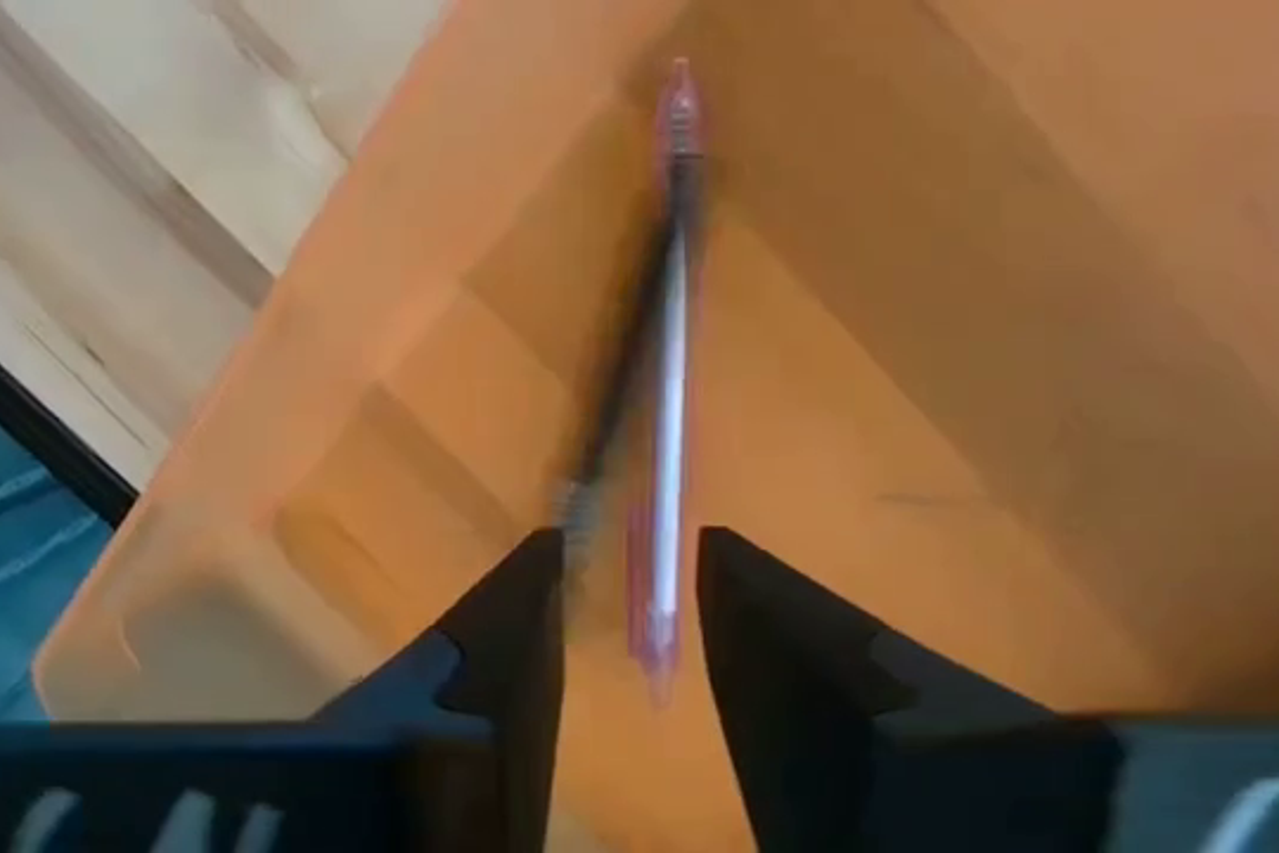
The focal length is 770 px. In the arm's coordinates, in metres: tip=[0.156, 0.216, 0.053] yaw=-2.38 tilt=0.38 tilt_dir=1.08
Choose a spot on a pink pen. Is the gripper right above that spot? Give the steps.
Pink pen: at (669, 356)
Going straight down, the gripper lands at: (723, 391)
Offset right in the picture ≈ -0.011 m
Offset up in the picture ≈ 0.005 m
Picture right, in the arm's axes = (cos(yaw), sin(yaw)) = (cos(-2.38), sin(-2.38)) = (-0.724, -0.690)
Picture up, in the arm's axes = (-sin(yaw), cos(yaw)) = (0.690, -0.724)
Move = offset right * picture right + offset up * picture up = -0.011 * (-0.724, -0.690) + 0.005 * (0.690, -0.724) = (0.011, 0.004) m
New position = tip + move = (0.156, 0.216) + (0.011, 0.004) = (0.167, 0.220) m
Length of the move = sqrt(0.011^2 + 0.004^2) = 0.012 m
Lined up (within 0.02 m)? 0.012 < 0.02, so yes
